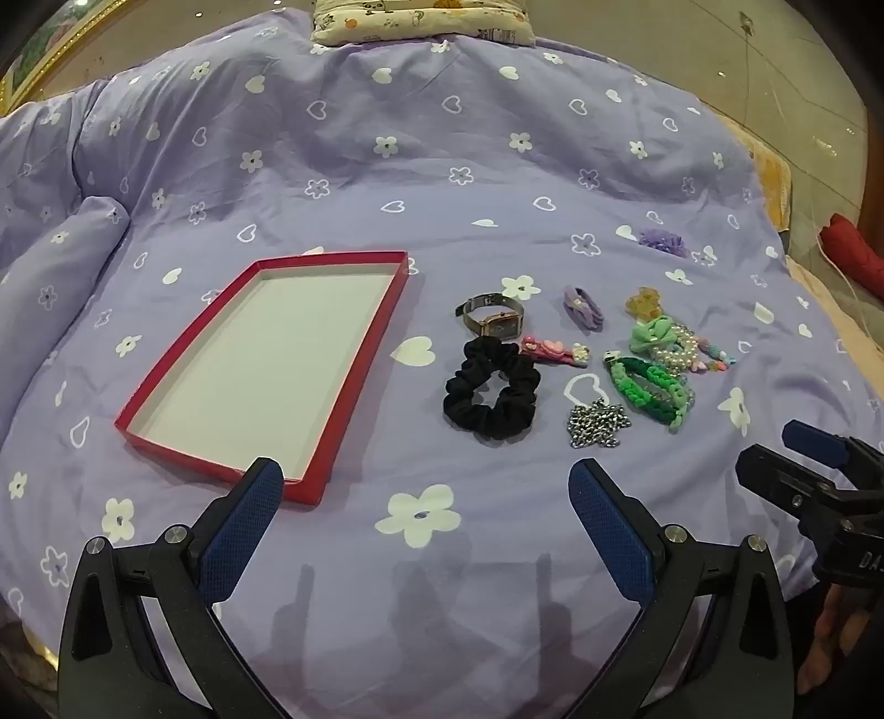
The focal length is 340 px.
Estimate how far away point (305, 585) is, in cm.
13.8
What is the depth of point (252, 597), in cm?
13.3
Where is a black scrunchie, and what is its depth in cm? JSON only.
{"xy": [511, 415], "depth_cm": 20.2}
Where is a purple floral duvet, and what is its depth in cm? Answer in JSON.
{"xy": [443, 582], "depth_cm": 13.1}
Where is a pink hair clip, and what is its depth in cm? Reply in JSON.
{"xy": [547, 350], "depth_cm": 26.0}
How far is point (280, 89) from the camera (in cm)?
40.6
